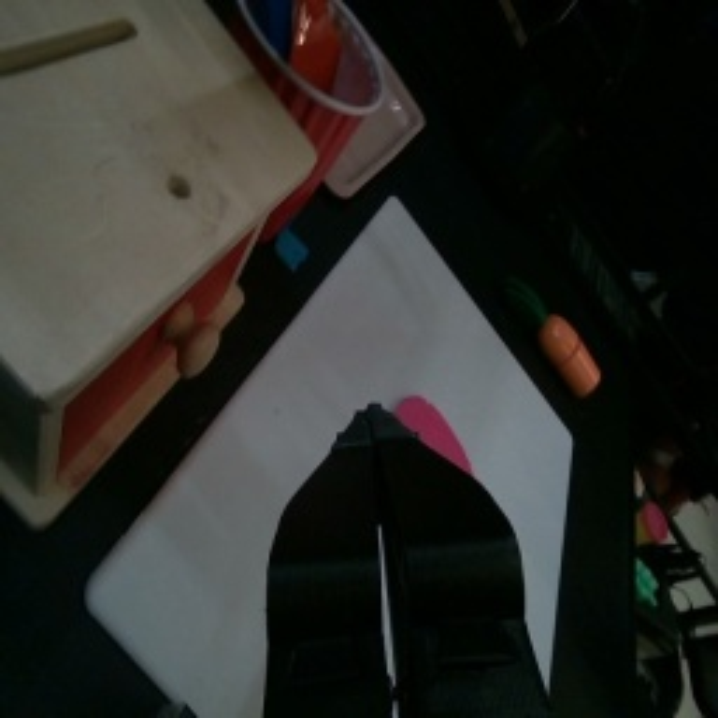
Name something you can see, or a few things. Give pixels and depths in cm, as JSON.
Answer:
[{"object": "dough", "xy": [433, 433], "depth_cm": 33.9}]

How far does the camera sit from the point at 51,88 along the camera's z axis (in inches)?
5.71

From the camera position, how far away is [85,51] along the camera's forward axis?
0.520 feet

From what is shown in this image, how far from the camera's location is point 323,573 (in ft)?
0.235

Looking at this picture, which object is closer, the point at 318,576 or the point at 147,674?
the point at 318,576

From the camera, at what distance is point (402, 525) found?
0.301 feet

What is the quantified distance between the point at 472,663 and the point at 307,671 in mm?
26

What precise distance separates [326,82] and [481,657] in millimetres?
273

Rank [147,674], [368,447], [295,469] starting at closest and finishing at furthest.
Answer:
[368,447] → [147,674] → [295,469]

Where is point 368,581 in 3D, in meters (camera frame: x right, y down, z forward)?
(0.002, 0.028, 0.073)

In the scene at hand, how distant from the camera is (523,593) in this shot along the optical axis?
0.238 feet

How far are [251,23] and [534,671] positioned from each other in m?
0.234

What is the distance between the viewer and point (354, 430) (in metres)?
0.126

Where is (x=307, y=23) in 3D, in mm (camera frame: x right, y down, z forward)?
(-30, -146, 252)

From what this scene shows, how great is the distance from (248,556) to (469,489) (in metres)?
0.176

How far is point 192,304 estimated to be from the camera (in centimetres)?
20.2

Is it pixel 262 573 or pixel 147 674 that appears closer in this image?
pixel 262 573

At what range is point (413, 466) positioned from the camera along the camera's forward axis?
0.338ft
